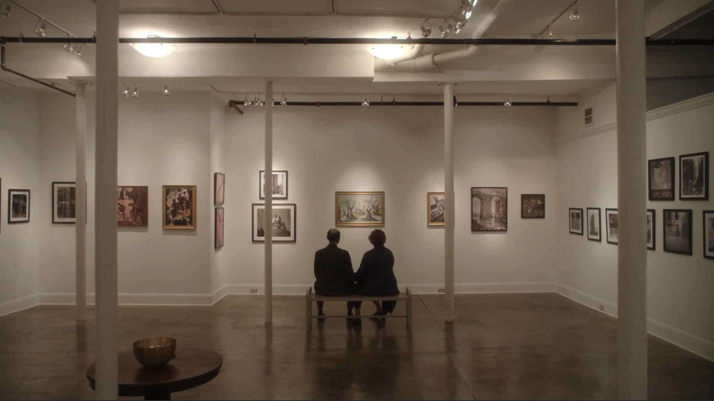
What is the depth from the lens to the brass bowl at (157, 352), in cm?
450.0
